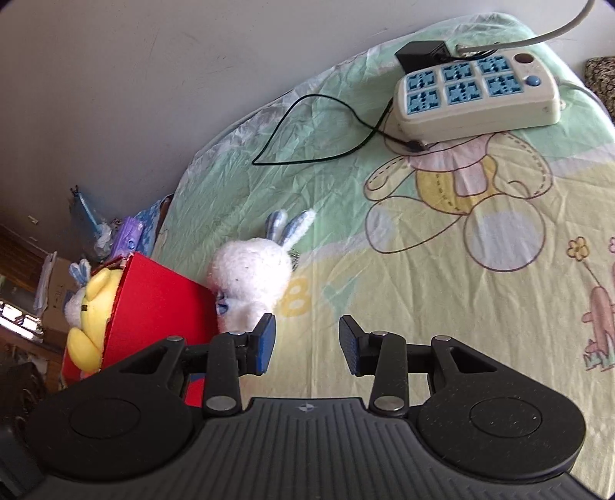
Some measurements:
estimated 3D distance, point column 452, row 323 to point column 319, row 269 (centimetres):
13.4
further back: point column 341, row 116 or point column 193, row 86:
point column 193, row 86
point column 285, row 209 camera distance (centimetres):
34.4
